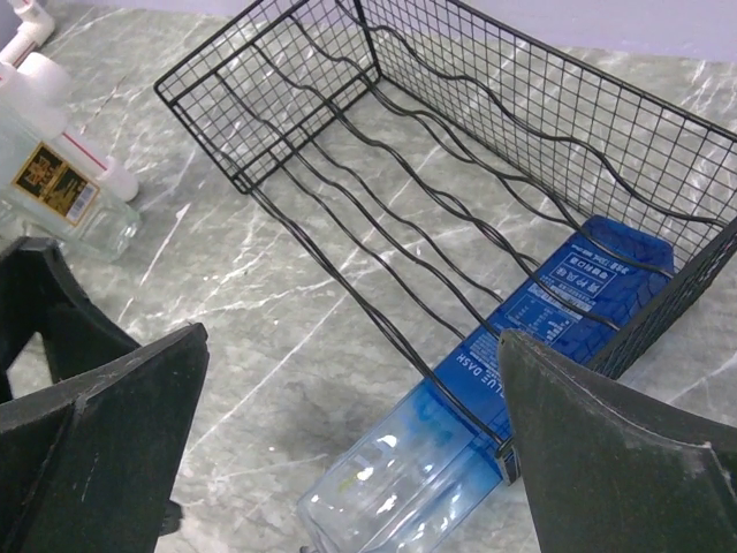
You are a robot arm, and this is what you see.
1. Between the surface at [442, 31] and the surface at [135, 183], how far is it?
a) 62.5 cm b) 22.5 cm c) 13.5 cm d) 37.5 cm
d
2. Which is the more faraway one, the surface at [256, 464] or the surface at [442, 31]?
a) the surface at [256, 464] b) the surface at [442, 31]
b
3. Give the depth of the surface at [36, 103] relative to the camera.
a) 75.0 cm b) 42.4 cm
b
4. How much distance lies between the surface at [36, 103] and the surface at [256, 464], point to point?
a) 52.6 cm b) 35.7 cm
b
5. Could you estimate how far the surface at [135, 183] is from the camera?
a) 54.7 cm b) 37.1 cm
a
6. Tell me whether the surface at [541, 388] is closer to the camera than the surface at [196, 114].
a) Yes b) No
a
